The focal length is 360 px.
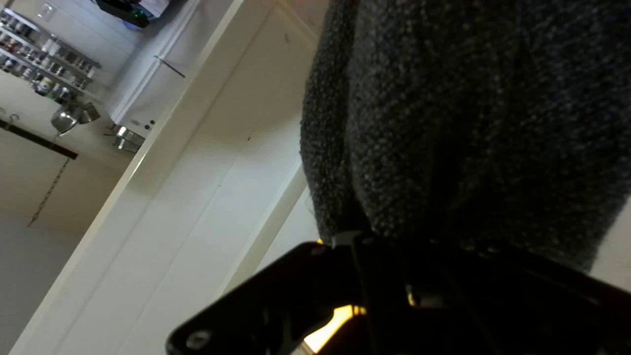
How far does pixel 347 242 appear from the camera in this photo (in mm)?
130

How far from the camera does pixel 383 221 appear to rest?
0.13 meters

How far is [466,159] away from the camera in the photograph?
12.2 centimetres

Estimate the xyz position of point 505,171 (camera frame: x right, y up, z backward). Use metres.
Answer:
(0.067, 0.003, -0.130)

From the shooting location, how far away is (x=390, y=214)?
0.411 feet

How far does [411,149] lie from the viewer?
11.9 cm

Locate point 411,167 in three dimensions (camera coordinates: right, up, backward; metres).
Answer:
(0.031, 0.004, -0.121)

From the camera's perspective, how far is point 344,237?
132 mm

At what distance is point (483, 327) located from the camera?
80mm

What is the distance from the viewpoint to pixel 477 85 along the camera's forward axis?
0.377 feet

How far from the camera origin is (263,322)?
0.09m

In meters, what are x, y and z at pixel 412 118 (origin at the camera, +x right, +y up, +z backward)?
(0.030, 0.019, -0.116)
